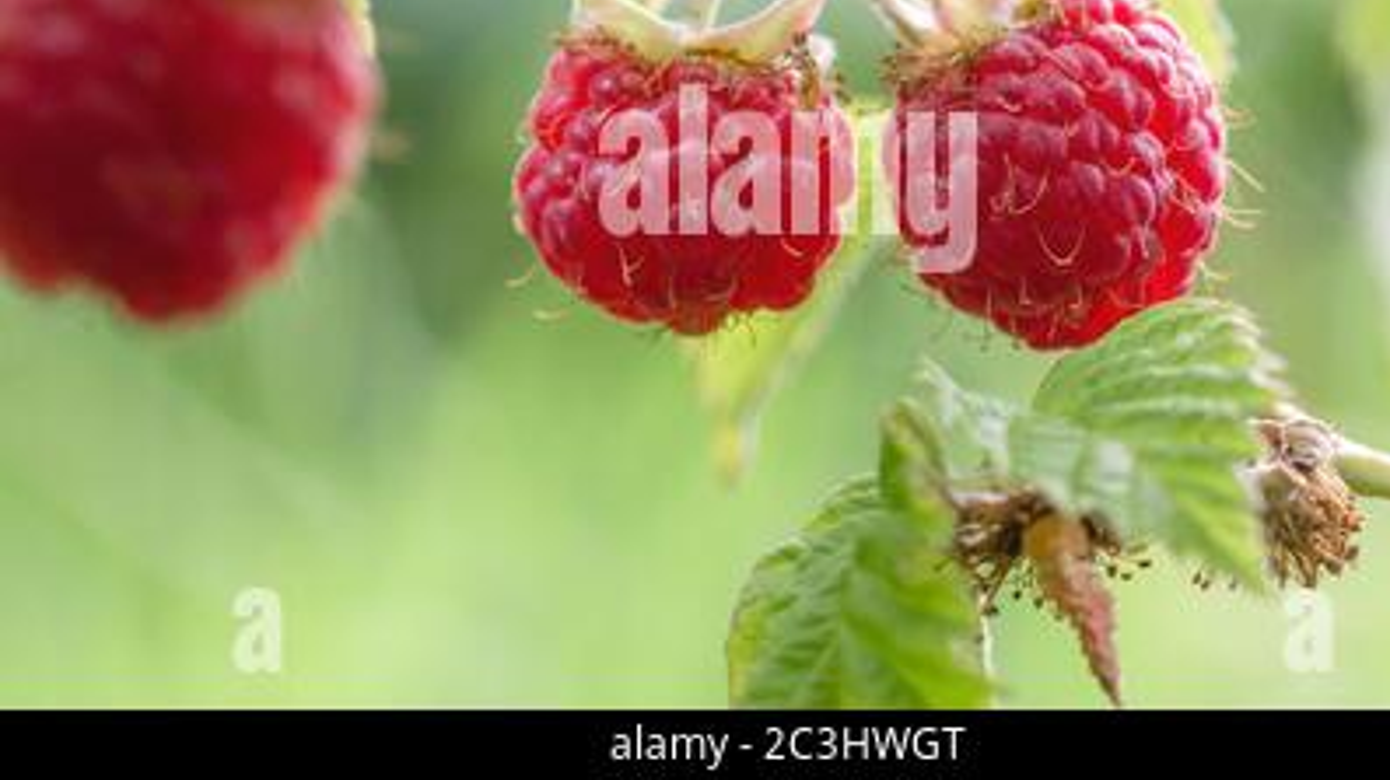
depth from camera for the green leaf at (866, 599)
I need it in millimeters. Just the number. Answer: 227
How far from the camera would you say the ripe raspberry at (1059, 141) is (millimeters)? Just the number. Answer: 235
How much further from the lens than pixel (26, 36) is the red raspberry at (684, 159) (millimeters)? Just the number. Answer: 62
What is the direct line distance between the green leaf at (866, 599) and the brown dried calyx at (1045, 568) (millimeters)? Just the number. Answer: 11
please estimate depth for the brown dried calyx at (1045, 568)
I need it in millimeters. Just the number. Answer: 224
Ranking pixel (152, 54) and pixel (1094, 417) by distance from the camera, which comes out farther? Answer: pixel (1094, 417)
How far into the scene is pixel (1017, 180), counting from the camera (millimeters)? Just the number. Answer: 234
